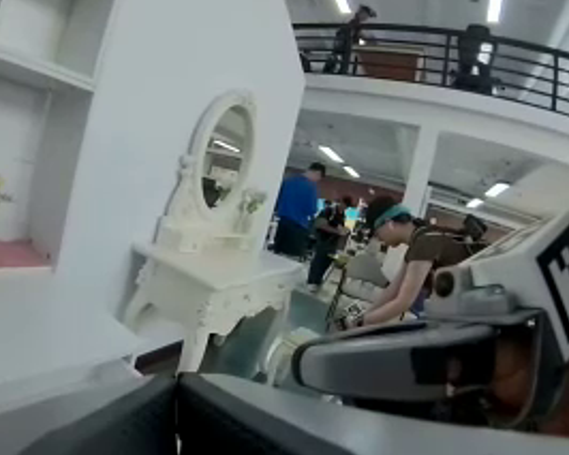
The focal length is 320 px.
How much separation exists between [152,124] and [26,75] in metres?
0.63

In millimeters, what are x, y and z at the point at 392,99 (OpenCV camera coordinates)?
(1465, -1640, 4208)

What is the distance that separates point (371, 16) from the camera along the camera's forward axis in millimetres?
4822

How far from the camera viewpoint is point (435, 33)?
4.09m

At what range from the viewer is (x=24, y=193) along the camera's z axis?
2.495 ft

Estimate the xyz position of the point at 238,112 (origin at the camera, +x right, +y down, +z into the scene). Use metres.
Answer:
(-0.233, -0.645, 1.737)

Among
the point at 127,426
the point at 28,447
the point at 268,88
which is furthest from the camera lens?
the point at 268,88

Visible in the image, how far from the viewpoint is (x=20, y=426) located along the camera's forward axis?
53mm

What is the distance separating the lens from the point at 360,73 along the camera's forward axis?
481.7cm

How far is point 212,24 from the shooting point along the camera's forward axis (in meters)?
1.37

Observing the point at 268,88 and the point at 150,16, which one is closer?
the point at 150,16

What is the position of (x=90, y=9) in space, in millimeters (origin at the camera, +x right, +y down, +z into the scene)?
(-492, -623, 677)

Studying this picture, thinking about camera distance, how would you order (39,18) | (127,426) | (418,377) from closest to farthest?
(127,426), (418,377), (39,18)

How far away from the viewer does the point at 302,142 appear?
585.0 cm

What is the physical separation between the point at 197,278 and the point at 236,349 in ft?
4.35

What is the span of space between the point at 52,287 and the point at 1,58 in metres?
0.56

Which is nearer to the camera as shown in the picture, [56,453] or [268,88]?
[56,453]

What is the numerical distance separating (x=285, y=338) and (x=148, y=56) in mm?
1562

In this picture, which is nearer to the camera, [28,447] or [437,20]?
[28,447]

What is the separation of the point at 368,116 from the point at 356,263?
198.1 centimetres

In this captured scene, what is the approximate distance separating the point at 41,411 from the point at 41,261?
87.6 centimetres

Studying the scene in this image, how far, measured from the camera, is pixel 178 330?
5.826 feet

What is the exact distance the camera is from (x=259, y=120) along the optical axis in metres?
1.89
